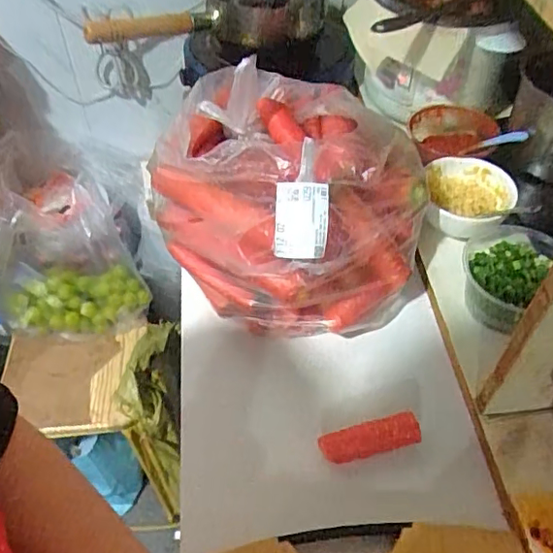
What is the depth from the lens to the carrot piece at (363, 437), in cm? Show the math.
Opposite edges: (321, 453), (419, 424)
True size across the view ≈ 9.2 cm
Size in the image = √((419 − 321)² + (453 − 424)²) = 102 px
Focal length ≈ 560 px
Distance from the camera = focal length × true size / size in the image = 560 × 9.2 / 102 = 50.5 cm
